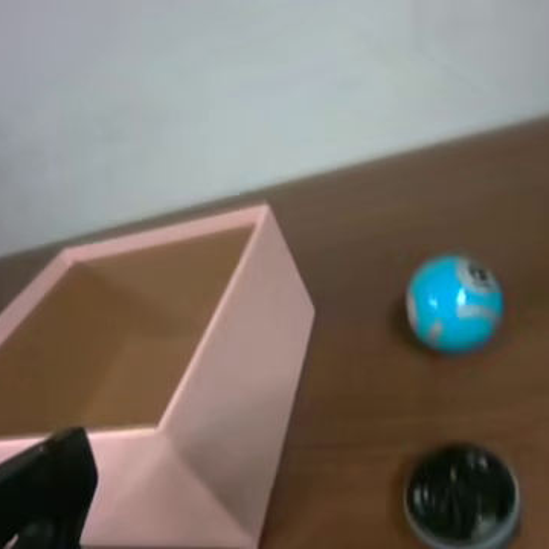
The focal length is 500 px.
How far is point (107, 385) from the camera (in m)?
0.41
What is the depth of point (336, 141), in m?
0.61
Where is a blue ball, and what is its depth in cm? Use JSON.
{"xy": [453, 302], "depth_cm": 29.0}
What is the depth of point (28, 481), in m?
0.08
